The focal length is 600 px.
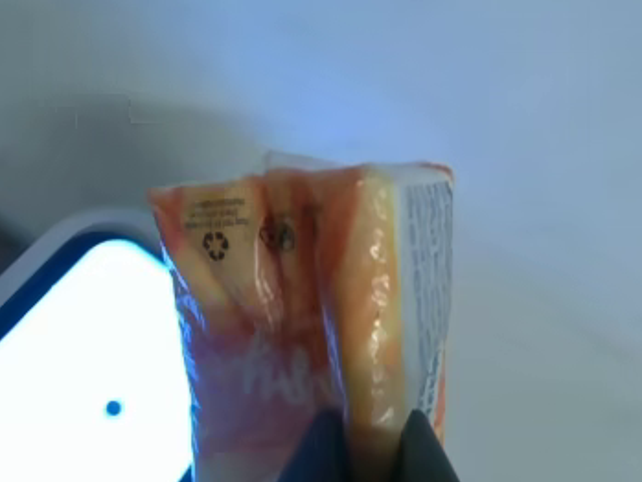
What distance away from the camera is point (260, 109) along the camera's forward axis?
0.209m

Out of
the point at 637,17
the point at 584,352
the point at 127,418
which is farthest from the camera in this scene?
the point at 584,352

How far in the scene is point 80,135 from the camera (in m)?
0.245

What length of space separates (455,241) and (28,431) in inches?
5.79

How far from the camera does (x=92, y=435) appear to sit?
174 mm

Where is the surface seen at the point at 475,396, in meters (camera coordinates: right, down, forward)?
(0.071, 0.071, 0.269)

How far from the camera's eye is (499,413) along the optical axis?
0.271m

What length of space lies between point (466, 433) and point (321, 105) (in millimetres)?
180

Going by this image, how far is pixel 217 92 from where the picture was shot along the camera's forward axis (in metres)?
0.211

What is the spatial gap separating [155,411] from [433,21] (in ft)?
0.461

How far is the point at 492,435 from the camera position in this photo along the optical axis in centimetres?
28.3

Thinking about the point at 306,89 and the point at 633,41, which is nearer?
the point at 633,41

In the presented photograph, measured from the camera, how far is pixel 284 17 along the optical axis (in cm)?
18.5

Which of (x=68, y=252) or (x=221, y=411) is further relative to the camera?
(x=68, y=252)

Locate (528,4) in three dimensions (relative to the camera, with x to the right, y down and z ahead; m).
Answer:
(0.058, -0.065, 0.159)

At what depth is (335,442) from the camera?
82 mm

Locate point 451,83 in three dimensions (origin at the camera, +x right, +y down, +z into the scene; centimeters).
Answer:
(4.1, -4.9, 18.1)

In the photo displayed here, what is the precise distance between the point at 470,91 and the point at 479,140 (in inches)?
0.69

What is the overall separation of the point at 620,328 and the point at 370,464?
0.571ft

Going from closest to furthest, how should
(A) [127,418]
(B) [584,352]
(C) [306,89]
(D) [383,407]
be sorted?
1. (D) [383,407]
2. (A) [127,418]
3. (C) [306,89]
4. (B) [584,352]

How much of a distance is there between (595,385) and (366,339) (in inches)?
7.69

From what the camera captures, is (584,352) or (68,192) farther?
(68,192)

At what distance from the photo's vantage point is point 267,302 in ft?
0.315
